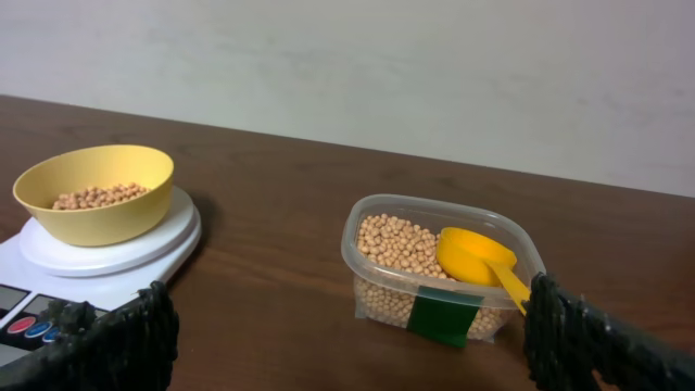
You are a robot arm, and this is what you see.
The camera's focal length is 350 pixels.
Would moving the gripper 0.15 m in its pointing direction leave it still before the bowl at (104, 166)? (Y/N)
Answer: Y
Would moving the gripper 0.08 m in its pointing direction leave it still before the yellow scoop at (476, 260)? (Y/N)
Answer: Y
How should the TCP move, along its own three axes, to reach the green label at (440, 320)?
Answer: Move 7.4 cm right, 13.1 cm down and 13.5 cm forward.
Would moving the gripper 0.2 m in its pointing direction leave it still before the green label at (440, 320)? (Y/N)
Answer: N
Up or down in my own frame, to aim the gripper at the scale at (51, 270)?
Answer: In the gripper's frame, the vertical direction toward the scale at (51, 270) is down.
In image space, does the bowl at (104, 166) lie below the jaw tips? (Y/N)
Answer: N.
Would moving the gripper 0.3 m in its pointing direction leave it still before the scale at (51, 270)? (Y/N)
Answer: N
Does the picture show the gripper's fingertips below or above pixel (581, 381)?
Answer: The gripper's fingertips appear above pixel (581, 381) in the picture.
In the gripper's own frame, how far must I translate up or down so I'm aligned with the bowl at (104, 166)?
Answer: For the arm to point straight at the bowl at (104, 166), its up/down shift in the gripper's frame is 4.8 cm down.
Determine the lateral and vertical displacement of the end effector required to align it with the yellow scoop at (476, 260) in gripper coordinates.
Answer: Go 10.0 cm right and 8.8 cm down.
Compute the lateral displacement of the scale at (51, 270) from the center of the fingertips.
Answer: Should be 23.8 cm left.
